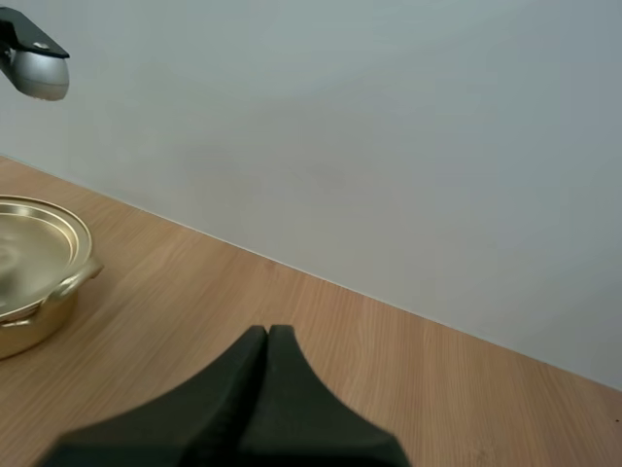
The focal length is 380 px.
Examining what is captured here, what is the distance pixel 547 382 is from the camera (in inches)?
17.78

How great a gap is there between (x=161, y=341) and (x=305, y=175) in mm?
231

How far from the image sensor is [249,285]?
1.502ft

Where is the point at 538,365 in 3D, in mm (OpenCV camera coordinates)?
(286, 162, 473)

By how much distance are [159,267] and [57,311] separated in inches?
5.33

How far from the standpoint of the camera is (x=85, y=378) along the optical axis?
31.7cm

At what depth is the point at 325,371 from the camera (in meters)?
0.386

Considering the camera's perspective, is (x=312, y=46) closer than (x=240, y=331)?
Yes

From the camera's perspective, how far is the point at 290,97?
392 millimetres

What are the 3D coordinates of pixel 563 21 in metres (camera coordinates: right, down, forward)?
(0.204, -0.176, 0.305)

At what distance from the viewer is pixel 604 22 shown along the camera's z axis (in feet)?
0.980

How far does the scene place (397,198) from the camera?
41.9 centimetres

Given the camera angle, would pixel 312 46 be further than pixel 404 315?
No

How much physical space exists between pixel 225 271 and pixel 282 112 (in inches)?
7.95

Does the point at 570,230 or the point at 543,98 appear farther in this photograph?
the point at 570,230

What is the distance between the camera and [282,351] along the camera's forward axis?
0.312 feet

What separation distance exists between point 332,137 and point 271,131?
69 millimetres

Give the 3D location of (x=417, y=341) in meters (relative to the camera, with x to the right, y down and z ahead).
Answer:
(0.126, 0.125, 0.453)

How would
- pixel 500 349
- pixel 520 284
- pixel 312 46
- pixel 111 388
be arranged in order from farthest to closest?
pixel 500 349, pixel 520 284, pixel 312 46, pixel 111 388

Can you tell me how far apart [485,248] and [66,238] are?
1.419 feet

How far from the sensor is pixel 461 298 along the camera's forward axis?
0.463 metres

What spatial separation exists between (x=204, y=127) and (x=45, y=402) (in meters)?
0.305

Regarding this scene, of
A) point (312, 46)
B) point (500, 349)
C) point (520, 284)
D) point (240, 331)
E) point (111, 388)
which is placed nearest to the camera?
point (111, 388)
